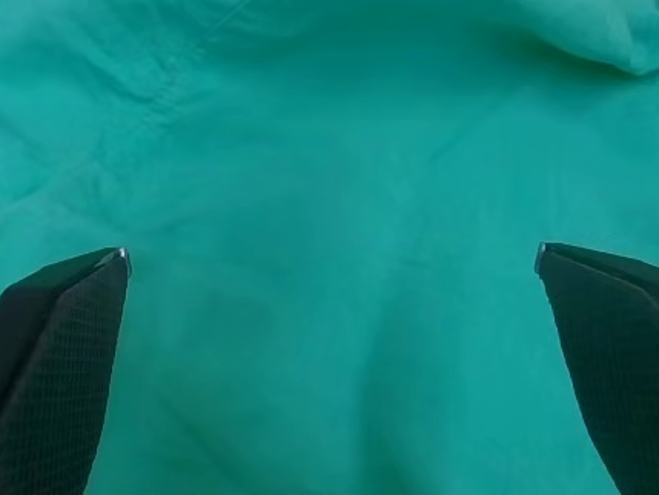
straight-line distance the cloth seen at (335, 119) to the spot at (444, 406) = 8.9 cm.
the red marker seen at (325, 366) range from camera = Not in frame.
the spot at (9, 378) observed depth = 6.2 cm.
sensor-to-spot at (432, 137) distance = 19.2 cm.
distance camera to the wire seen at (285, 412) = Not visible.
